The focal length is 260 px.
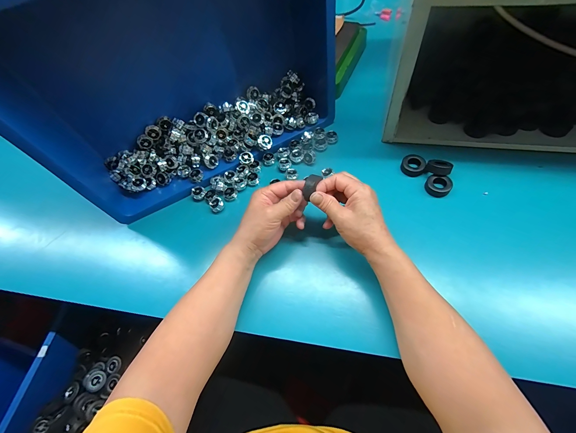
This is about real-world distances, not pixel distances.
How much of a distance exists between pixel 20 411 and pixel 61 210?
39.47 inches

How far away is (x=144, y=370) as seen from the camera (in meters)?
0.285

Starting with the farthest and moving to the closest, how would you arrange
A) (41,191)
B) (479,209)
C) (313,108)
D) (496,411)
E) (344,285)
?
(41,191)
(313,108)
(479,209)
(344,285)
(496,411)

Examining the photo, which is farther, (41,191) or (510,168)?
(41,191)

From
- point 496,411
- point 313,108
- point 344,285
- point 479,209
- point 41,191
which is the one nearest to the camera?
point 496,411

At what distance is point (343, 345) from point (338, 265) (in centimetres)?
10.5

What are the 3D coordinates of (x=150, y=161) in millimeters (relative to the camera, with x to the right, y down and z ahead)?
(-254, -102, 479)

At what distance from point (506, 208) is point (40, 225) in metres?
1.734

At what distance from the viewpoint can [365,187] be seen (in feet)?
1.075

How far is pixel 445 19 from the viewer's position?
23.26 inches

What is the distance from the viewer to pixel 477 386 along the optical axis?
0.239 m

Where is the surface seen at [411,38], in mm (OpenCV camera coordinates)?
(160, -231, 336)

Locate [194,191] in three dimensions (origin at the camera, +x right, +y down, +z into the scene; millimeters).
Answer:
(-170, -45, 469)

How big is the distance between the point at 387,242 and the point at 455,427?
0.185 meters

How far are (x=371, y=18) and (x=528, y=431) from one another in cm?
90.4

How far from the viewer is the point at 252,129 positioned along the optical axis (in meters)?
0.478

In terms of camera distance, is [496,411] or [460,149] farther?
[460,149]

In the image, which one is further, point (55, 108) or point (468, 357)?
point (55, 108)

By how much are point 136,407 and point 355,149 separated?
0.482 metres

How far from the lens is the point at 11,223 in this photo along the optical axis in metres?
1.178

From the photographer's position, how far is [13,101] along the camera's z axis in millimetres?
340

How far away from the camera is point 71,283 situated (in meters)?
1.458

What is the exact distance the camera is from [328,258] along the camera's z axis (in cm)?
38.8
